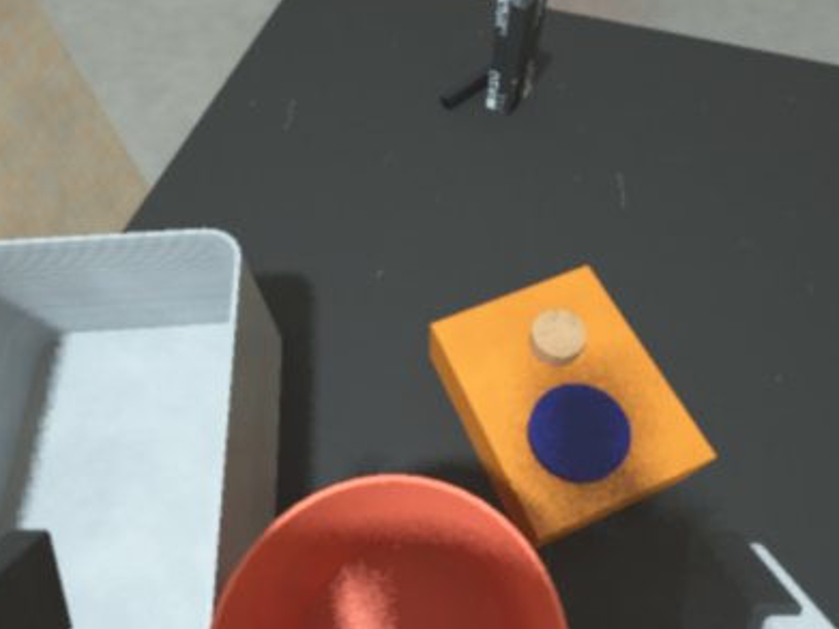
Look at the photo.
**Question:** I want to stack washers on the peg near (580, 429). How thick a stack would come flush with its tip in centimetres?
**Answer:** 0.7

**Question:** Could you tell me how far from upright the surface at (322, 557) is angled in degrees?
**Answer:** 3

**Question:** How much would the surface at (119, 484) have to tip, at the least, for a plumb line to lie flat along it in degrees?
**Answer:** 90

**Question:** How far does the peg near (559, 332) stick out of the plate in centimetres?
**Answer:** 0.9

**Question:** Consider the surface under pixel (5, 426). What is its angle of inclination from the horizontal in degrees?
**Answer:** 90

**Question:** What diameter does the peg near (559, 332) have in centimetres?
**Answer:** 2.2

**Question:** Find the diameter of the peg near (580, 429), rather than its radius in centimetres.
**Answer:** 3.9

